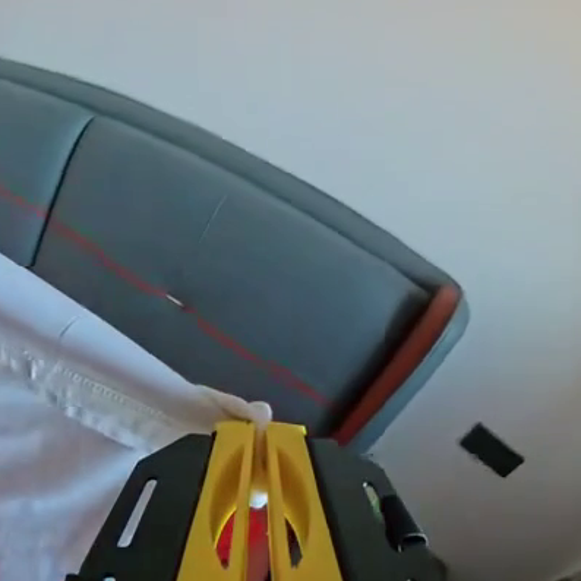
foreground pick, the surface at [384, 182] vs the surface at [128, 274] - the surface at [384, 182]
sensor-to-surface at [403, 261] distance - 101.4 centimeters
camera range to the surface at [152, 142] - 106.7 centimeters
